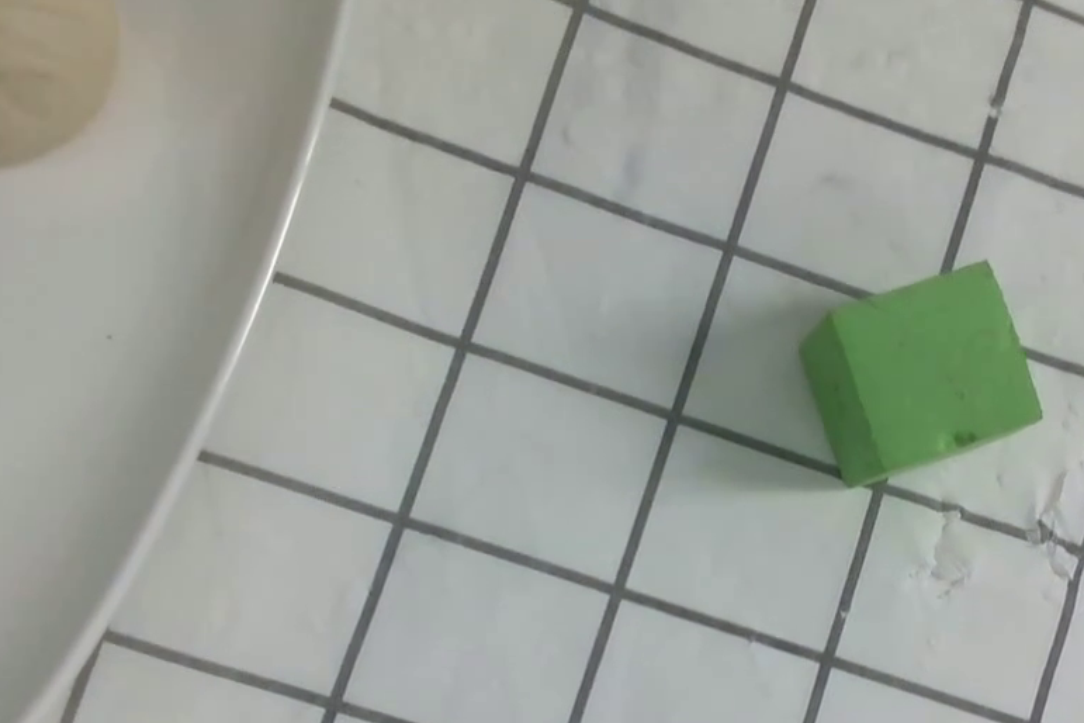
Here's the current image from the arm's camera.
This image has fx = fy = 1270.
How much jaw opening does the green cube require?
Around 46 mm across.

